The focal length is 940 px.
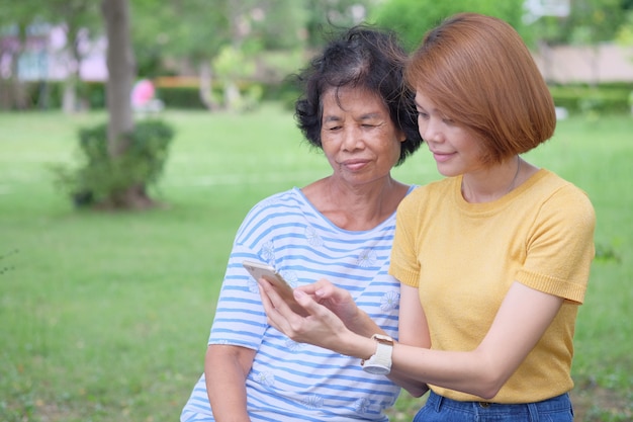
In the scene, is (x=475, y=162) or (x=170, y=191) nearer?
(x=475, y=162)

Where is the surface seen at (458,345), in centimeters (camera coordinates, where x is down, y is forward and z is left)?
(32, 221, -33)

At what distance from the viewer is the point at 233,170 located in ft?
53.8

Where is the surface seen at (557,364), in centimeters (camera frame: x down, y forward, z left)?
(36, 221, -56)

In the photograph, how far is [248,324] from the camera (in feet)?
8.31

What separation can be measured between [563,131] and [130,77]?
45.4 feet

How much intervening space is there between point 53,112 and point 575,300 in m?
34.8

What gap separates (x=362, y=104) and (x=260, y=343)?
0.71m

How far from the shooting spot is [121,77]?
440 inches

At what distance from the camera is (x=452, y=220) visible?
2.28m

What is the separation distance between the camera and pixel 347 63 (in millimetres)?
2615

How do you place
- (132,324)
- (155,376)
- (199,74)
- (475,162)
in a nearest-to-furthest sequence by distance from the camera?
(475,162) → (155,376) → (132,324) → (199,74)

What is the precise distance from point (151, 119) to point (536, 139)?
10.3 meters

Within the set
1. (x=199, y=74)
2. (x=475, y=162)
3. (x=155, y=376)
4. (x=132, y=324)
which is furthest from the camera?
(x=199, y=74)

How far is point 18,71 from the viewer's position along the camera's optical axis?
38.2 m

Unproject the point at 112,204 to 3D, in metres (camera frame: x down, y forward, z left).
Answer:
(-0.08, 11.74, 2.54)

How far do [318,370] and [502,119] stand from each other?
0.87 meters

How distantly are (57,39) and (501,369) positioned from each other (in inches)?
1667

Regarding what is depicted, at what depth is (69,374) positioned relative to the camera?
5270mm

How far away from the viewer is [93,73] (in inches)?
1966

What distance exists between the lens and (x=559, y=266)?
206cm

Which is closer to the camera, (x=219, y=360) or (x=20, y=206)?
(x=219, y=360)

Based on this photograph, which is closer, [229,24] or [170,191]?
[170,191]
